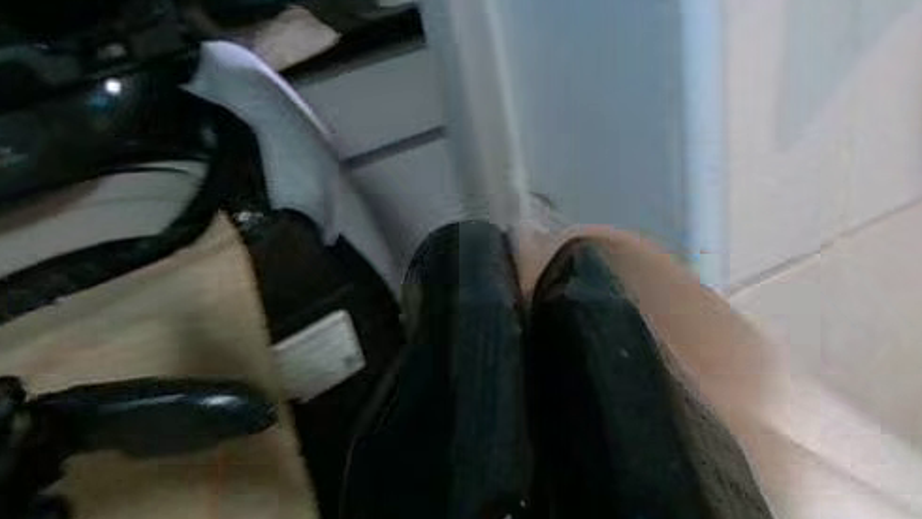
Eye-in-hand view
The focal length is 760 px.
**Looking at the white label at pixel (x=318, y=356), how wide is it?**
5.3 cm

**Estimate how far from the lens the white label at pixel (x=318, y=356) is.**
48.3 cm

